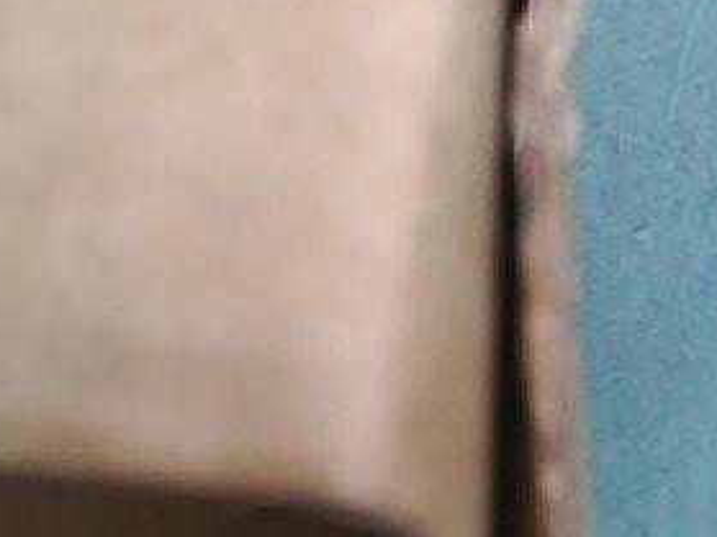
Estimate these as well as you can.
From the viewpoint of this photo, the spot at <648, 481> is 236mm away.
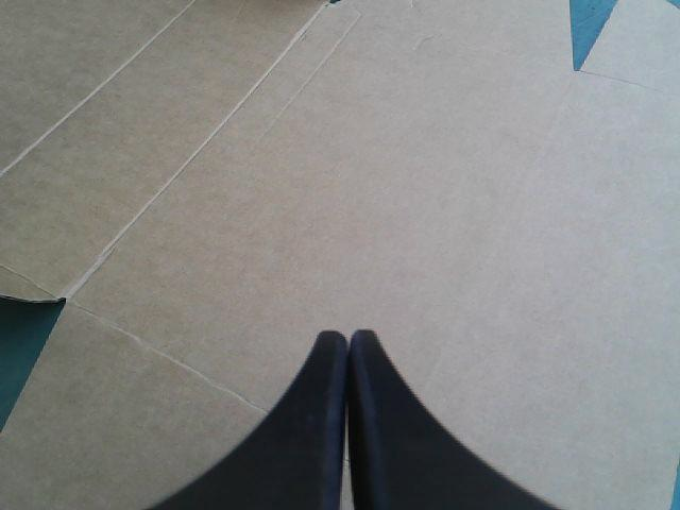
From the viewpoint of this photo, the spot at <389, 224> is 285mm away.
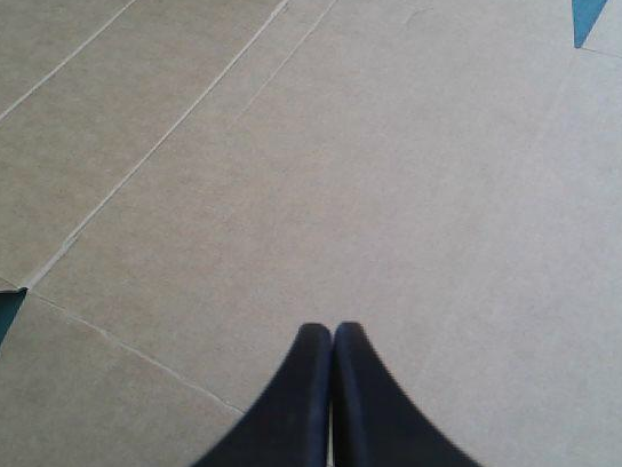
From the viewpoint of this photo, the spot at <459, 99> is 322mm away.
